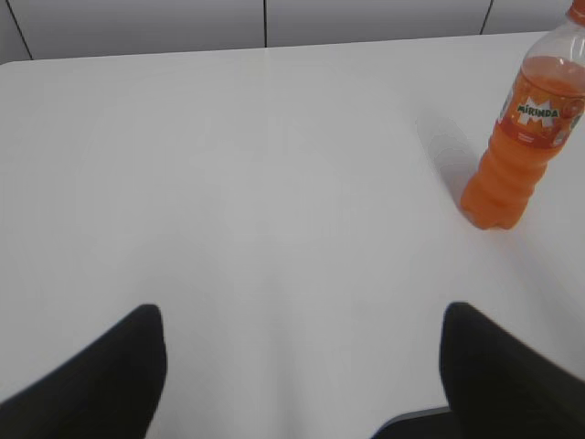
Q: Determine whether the orange cap at (x=573, y=16) is within 40 cm of the end-effector fingertips. Answer in JSON.
A: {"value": true}
Q: Determine whether the bottle at (x=541, y=113) is within 18 cm of the end-effector fingertips. Answer in JSON.
A: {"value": false}
